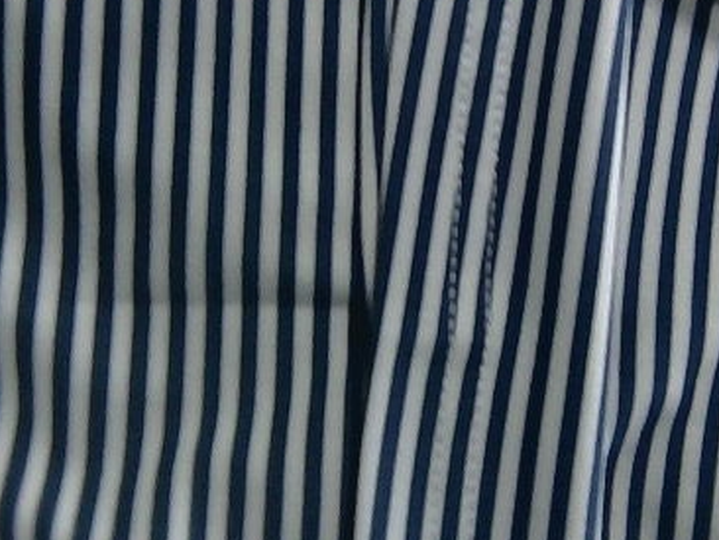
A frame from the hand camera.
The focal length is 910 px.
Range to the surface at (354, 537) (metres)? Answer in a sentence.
Looking through the camera, the surface at (354, 537) is about 0.167 m away.

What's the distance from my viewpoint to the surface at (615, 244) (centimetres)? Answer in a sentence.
Measured from the camera, the surface at (615, 244) is 17.0 cm away.

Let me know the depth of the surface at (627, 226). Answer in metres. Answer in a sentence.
The z-distance from the camera to the surface at (627, 226) is 0.170 m.

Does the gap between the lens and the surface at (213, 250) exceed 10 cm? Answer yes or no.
yes

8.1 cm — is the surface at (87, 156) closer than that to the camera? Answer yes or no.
no

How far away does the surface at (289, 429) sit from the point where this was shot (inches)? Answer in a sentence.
From the lens, the surface at (289, 429) is about 6.6 in away.

